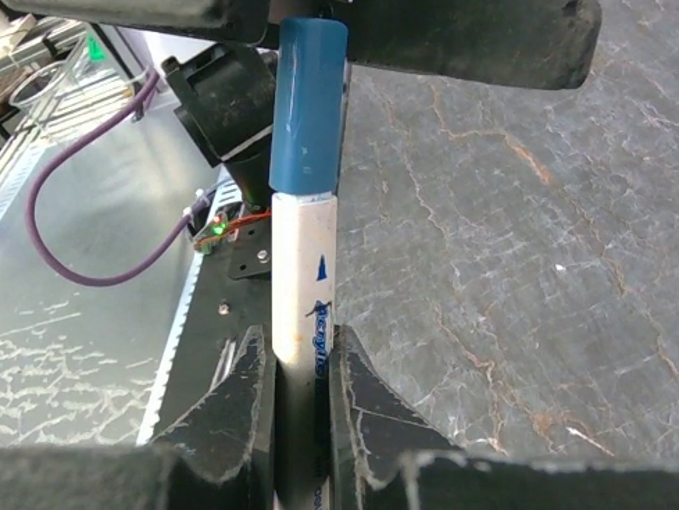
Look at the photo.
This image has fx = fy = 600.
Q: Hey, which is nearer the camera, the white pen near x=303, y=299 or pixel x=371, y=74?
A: The white pen near x=303, y=299
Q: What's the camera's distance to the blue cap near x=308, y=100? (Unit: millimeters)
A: 104 millimeters
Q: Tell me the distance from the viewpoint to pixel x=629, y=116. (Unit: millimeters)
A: 448 millimeters
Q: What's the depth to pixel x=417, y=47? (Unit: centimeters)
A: 12.1 centimeters
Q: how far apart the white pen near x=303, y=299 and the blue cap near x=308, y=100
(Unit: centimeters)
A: 3.6 centimeters
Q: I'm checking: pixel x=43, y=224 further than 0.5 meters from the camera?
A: Yes
